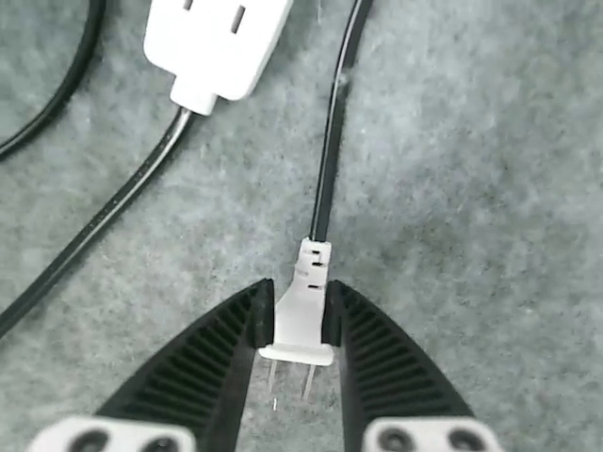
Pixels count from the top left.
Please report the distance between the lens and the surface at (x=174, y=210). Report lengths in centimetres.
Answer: Around 13.9 centimetres
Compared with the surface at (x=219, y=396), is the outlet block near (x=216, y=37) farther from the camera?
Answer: Yes
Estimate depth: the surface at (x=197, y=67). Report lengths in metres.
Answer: Around 0.115 metres
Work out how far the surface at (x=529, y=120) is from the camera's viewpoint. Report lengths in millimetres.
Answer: Around 142 millimetres
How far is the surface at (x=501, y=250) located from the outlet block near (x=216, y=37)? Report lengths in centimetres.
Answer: Around 11.7 centimetres
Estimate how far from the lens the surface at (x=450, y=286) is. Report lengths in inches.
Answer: Around 6.0 inches
